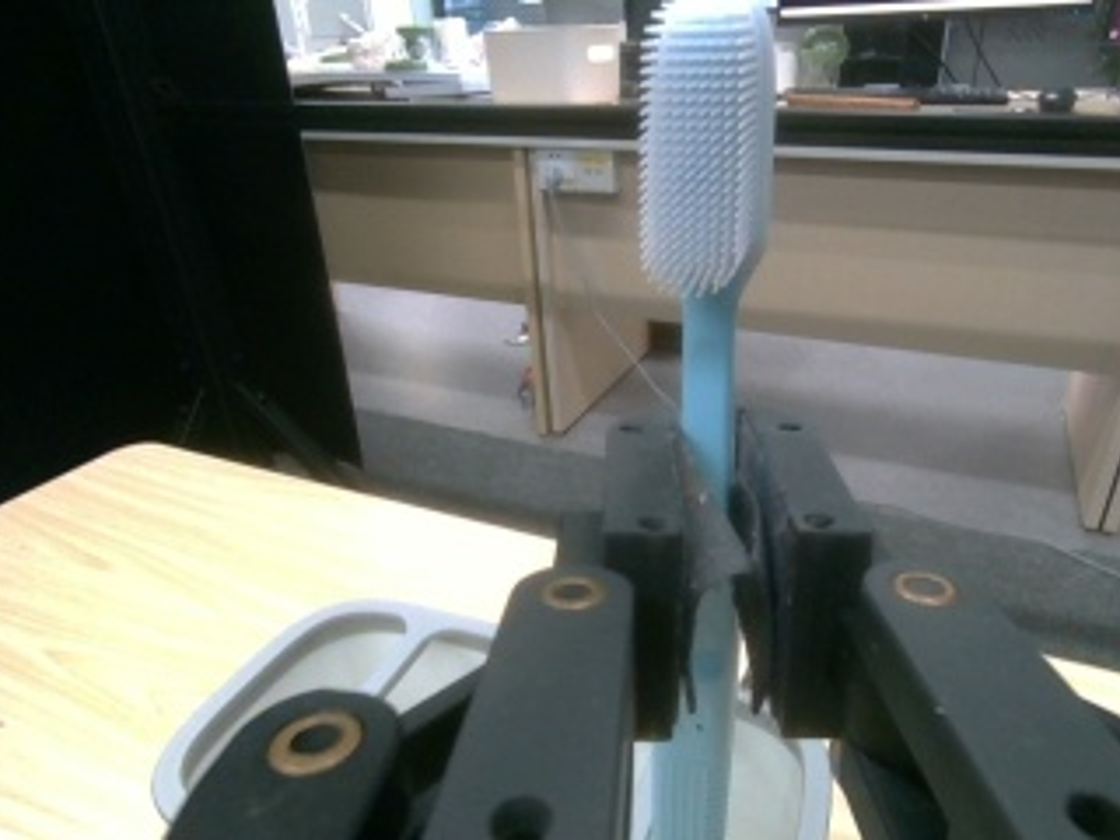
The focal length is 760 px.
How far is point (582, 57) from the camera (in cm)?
146.9
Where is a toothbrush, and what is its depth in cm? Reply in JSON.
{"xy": [708, 61], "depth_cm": 8.2}
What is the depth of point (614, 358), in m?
1.872
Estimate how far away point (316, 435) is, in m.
1.431
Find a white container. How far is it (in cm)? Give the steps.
Pixel: (554, 61)
Edge pixels: (488, 64), (617, 64)
Apparent span = 617 - 488 = 129 px
Actual span ~ 26.1 cm
Depth = focal length * actual span / apparent span = 760 * 26.1 / 129 = 153.8 cm
